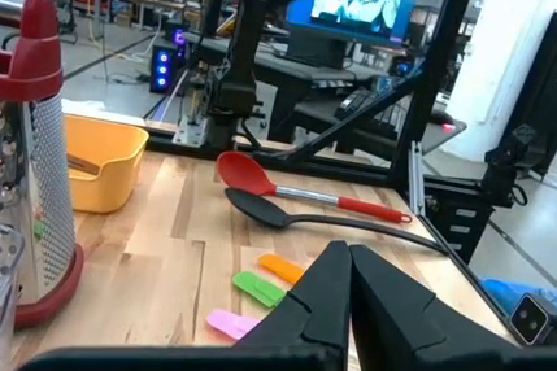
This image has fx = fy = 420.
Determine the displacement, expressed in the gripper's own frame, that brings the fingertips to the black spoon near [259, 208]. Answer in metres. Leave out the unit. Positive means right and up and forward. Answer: [-0.071, -0.136, 0.358]
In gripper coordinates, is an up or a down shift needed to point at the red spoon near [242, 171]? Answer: down
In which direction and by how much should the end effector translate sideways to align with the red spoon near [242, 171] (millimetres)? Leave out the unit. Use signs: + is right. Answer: -99
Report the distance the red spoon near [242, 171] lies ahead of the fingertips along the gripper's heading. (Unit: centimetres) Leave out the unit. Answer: 41.6
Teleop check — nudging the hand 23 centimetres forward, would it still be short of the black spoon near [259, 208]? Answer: Yes.
